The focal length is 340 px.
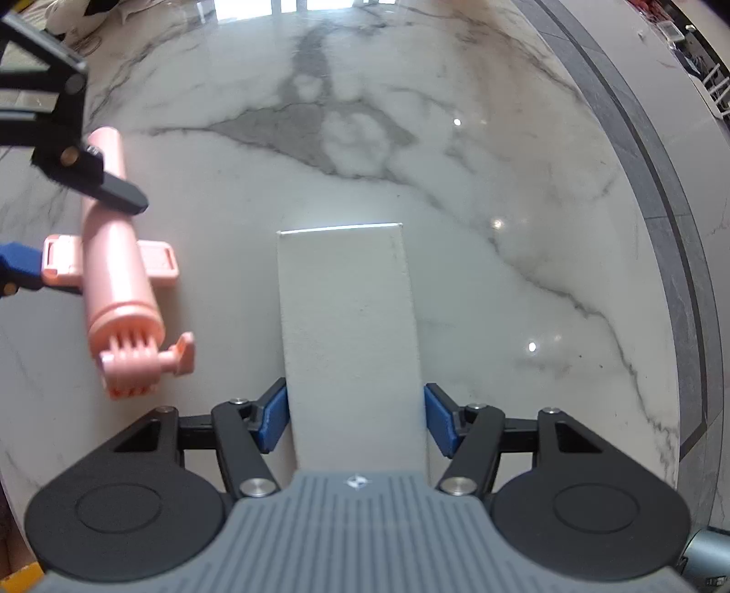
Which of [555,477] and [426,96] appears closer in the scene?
[555,477]

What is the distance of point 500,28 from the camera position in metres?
0.23

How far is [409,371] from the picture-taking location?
0.12m

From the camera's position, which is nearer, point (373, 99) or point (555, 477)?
point (555, 477)

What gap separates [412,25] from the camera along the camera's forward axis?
215 mm

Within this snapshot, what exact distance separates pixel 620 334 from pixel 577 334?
0.159 ft

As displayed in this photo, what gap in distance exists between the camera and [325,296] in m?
0.12

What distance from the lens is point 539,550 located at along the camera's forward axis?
0.128 feet

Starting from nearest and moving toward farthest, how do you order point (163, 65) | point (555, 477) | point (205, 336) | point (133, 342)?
point (555, 477) → point (133, 342) → point (205, 336) → point (163, 65)

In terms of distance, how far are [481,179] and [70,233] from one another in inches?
10.54

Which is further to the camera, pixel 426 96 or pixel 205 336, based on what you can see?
pixel 426 96

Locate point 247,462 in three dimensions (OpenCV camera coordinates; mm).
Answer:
(-24, 33, 64)

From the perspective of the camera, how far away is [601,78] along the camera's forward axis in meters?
0.83

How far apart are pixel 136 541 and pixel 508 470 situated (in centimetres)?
18.3

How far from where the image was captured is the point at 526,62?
22.7 centimetres

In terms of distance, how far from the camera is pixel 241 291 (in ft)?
0.55

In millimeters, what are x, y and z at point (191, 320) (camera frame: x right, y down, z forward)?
(-87, 7, 162)

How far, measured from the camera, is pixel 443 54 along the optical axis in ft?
0.70

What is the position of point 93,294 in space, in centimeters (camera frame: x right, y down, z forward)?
(-10.0, -0.5, 9.9)

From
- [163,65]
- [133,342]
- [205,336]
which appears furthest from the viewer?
[163,65]

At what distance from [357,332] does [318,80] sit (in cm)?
18.1

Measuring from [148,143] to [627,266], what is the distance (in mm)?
355

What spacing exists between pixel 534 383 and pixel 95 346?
0.22 meters
